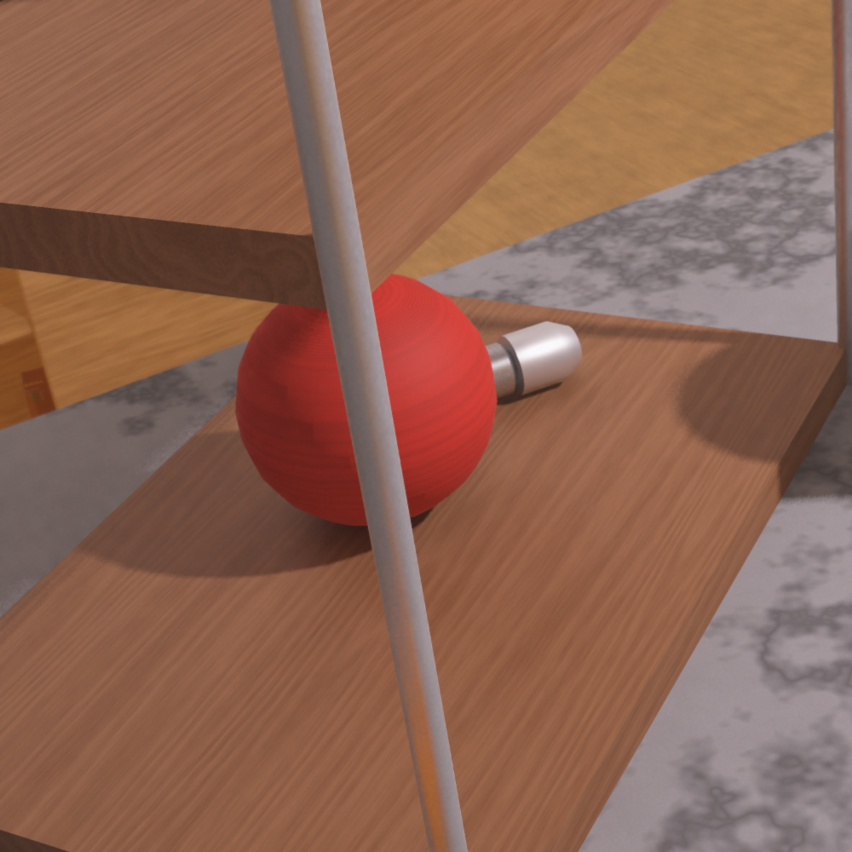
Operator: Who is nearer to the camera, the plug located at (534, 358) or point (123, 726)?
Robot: Point (123, 726).
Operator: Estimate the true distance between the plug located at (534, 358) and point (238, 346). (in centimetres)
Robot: ~15.3 cm.
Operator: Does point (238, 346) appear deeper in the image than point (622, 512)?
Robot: Yes.
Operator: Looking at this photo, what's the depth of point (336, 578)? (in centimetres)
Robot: ~54.5 cm.
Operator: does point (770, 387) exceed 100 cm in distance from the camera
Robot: No.
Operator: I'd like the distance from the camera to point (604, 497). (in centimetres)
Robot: ~56.3 cm.
